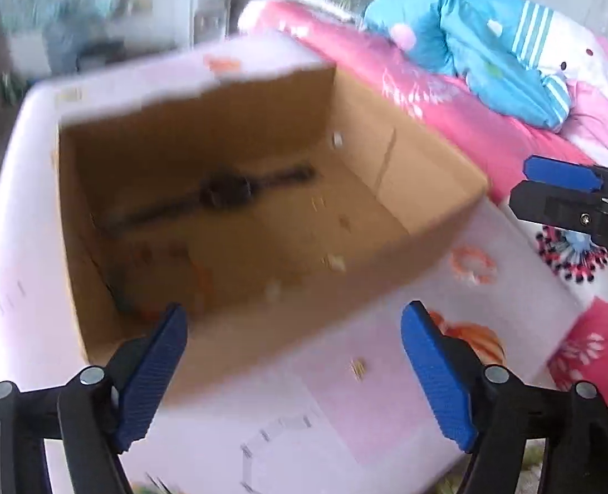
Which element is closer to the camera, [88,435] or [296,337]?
[88,435]

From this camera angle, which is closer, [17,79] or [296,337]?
[296,337]

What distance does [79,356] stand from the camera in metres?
0.220

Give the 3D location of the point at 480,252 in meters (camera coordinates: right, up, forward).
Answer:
(0.197, -0.008, 0.347)

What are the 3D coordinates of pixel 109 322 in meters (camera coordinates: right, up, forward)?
(-0.133, -0.054, 0.206)

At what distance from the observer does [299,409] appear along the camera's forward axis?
0.762 feet

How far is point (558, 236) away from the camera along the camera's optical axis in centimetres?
36.1

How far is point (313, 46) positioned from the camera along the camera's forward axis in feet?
2.062

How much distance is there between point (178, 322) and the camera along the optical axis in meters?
0.104

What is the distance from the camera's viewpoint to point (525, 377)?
261 millimetres

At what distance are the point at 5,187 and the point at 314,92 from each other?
410 mm

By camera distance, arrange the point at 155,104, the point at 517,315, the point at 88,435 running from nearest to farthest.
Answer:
the point at 88,435, the point at 155,104, the point at 517,315

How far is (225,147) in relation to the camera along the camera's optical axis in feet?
1.118

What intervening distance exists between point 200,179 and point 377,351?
24.7 cm

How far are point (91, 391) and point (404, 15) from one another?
723 mm

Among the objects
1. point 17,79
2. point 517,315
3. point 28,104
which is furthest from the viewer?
point 17,79

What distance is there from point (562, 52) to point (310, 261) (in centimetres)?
74.2

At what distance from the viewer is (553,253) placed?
0.363 meters

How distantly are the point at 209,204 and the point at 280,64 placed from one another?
0.370 metres

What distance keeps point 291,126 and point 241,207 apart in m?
0.114

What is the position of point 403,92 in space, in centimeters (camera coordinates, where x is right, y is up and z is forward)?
(17.0, 25.8, 51.8)

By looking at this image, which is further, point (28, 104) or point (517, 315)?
point (28, 104)

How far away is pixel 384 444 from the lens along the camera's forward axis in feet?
0.726
